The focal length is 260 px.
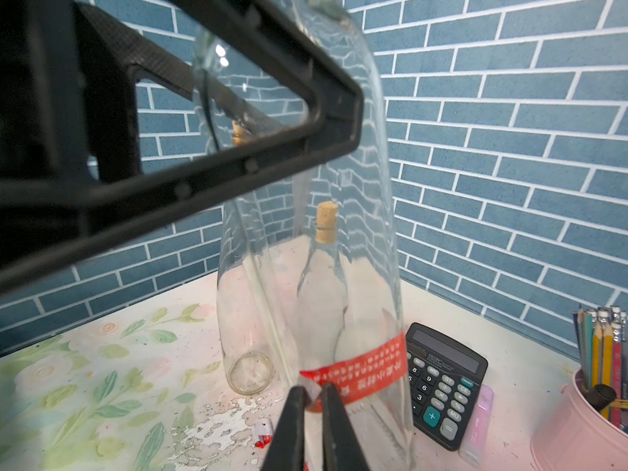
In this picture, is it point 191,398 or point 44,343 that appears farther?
point 44,343

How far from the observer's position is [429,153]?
594 millimetres

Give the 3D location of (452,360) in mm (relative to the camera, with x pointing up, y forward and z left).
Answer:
(-185, 421, -220)

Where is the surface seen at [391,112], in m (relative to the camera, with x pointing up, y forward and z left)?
(0.265, 0.632, -0.180)

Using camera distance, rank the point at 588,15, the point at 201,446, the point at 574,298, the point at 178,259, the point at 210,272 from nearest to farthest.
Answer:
the point at 201,446 → the point at 588,15 → the point at 574,298 → the point at 178,259 → the point at 210,272

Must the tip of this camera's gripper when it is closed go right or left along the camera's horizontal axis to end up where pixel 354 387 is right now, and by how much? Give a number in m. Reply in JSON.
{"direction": "right", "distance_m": 0.019}

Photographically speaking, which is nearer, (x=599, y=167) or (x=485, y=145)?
(x=599, y=167)

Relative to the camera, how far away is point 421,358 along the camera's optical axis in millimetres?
424

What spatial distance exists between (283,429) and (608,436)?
37.8 cm

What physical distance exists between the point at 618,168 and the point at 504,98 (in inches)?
7.59

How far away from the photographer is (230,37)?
64 millimetres

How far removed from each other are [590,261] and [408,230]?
0.319 meters

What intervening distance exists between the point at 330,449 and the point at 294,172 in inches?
2.72

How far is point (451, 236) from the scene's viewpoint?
23.71 inches

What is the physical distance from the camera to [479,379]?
395 millimetres

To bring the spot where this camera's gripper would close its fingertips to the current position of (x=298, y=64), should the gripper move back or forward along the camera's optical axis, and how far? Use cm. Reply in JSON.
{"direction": "back", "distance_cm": 2.1}

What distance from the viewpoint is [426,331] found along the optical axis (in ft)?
1.513

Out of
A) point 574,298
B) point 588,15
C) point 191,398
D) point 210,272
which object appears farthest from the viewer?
point 210,272

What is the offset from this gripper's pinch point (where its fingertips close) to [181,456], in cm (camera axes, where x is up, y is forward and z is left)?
(-19.2, 20.9, 15.7)

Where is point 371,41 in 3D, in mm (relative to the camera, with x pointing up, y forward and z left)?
(412, 624, -132)

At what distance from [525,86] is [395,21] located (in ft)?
0.941

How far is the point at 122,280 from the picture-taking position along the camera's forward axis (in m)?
0.558

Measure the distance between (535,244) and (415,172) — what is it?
262 mm

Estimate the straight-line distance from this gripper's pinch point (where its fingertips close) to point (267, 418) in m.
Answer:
0.309

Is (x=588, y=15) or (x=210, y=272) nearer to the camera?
(x=588, y=15)

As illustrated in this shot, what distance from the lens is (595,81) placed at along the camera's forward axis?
0.411m

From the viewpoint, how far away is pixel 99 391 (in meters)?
0.364
